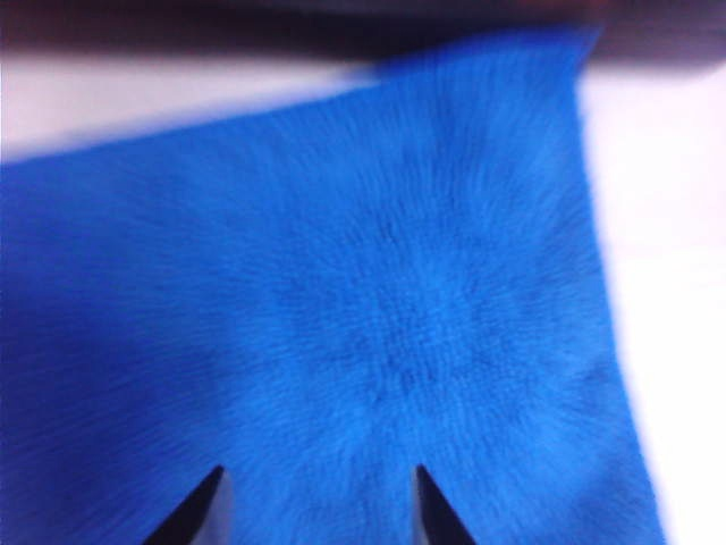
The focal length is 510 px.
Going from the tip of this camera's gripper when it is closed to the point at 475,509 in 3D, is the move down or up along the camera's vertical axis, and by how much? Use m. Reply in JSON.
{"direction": "down", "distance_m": 0.025}

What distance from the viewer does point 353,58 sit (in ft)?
0.417

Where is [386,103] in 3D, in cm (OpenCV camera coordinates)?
(0.4, -4.1, 12.6)

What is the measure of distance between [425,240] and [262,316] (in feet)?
0.147

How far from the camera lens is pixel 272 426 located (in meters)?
0.127

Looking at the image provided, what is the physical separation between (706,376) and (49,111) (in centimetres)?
19.5

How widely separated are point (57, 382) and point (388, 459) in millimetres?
82

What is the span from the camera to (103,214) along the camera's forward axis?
0.121m

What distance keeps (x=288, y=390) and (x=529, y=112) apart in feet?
0.297

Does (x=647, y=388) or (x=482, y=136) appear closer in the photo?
(x=482, y=136)

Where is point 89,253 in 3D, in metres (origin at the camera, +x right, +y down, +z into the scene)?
(-0.066, -0.004, 0.122)

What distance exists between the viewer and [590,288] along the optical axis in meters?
0.139

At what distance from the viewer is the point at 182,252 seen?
0.409 feet

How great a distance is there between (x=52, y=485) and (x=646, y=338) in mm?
164

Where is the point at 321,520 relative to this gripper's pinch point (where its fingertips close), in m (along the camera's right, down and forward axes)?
(-0.003, 0.024, 0.032)

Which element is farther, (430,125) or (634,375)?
(634,375)

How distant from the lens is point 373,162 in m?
0.127

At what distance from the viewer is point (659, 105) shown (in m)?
0.150

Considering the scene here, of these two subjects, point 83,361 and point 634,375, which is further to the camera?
point 634,375

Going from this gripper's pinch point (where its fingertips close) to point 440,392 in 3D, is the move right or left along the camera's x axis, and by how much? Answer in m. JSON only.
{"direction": "right", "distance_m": 0.027}

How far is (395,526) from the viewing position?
5.19 inches

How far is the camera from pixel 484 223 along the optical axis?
0.131 m

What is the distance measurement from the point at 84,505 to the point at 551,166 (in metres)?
0.142

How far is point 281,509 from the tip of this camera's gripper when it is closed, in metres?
0.038

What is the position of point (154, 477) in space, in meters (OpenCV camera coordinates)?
(-0.052, 0.050, 0.125)
